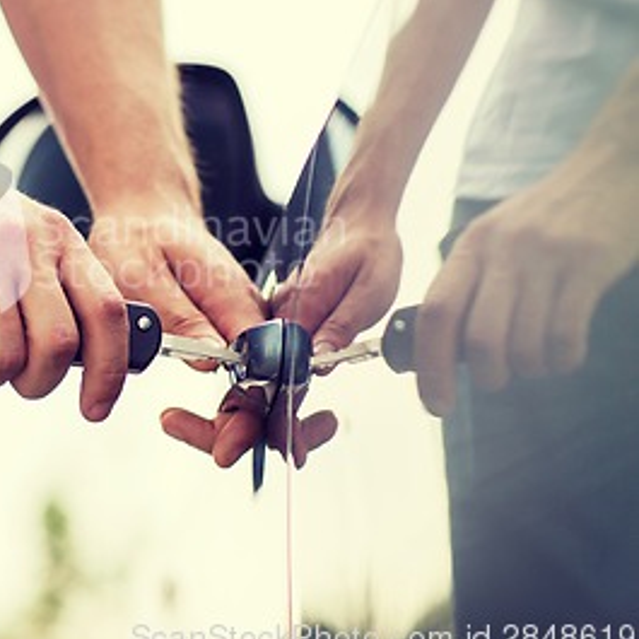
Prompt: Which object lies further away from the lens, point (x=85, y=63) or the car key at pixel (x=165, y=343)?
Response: point (x=85, y=63)

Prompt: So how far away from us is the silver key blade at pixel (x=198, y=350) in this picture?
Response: 81.1 cm

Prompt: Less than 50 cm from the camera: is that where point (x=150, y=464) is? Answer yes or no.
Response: no

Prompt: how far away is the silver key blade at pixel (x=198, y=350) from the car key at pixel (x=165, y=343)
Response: 1.8 cm

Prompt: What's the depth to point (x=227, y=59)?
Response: 97.7 cm

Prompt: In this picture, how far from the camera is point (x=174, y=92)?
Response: 96.4 cm

